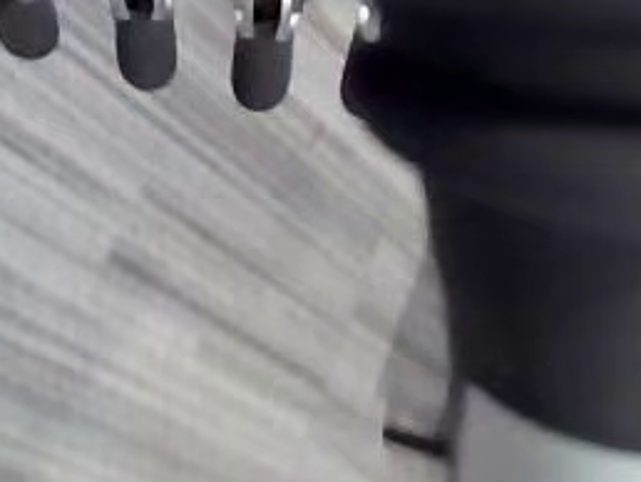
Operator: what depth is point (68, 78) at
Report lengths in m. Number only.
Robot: 0.644
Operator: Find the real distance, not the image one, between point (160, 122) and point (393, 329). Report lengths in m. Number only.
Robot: 0.439
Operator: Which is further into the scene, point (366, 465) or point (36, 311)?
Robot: point (366, 465)
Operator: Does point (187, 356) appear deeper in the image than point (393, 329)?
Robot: no
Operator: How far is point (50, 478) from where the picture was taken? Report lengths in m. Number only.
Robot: 0.655
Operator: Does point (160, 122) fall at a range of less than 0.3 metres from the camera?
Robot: no
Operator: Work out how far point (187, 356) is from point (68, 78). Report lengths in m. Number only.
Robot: 0.298
